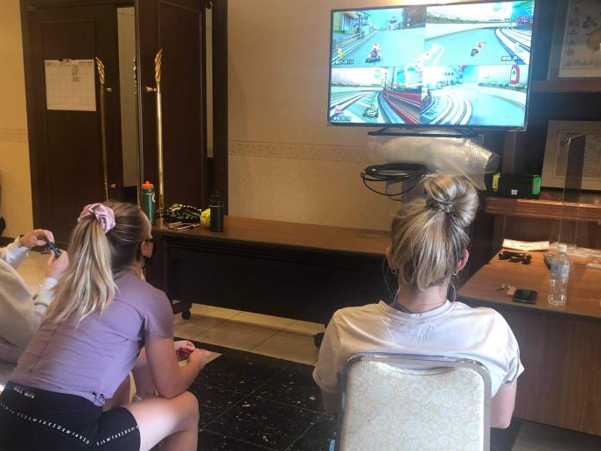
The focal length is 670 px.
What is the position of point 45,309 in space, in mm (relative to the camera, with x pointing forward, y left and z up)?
(2176, 851, -279)

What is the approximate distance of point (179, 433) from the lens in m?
1.78

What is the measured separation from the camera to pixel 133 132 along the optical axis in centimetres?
578

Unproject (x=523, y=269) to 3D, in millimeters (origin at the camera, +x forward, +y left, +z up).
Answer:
(2667, -877, -173)

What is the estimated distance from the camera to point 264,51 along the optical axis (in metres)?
4.29

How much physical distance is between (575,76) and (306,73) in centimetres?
158

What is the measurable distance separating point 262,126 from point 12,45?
2425mm

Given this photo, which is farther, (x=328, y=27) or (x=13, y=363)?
(x=328, y=27)

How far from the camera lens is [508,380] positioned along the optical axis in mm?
1562

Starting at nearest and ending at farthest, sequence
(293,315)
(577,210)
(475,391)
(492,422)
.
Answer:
(475,391) → (492,422) → (577,210) → (293,315)

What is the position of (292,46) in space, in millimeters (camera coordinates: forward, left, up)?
(4194, 51, 1106)

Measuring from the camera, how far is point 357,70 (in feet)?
11.4

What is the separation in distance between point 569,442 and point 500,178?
1.22 m

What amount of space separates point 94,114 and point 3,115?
1027mm

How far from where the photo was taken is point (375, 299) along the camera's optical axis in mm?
3016

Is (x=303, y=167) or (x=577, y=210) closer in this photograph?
(x=577, y=210)

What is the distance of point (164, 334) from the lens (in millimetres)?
1669

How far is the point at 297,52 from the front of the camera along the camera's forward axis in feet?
13.7

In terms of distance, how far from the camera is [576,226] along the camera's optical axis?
2585 mm

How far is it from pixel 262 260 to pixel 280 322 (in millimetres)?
810

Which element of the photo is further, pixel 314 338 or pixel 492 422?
pixel 314 338

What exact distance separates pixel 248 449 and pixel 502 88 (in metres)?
1.98

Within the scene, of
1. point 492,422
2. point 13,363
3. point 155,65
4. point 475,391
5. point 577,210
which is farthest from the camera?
point 155,65
